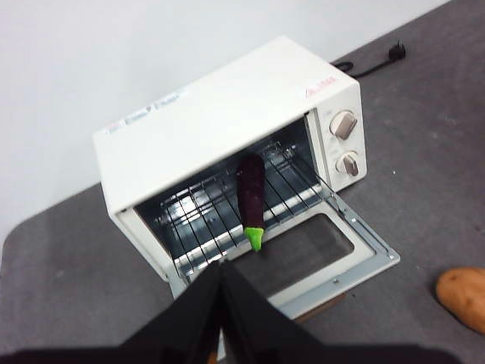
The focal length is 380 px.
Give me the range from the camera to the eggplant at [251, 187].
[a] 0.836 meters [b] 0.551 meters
b
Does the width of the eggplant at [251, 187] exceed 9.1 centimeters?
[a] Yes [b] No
b
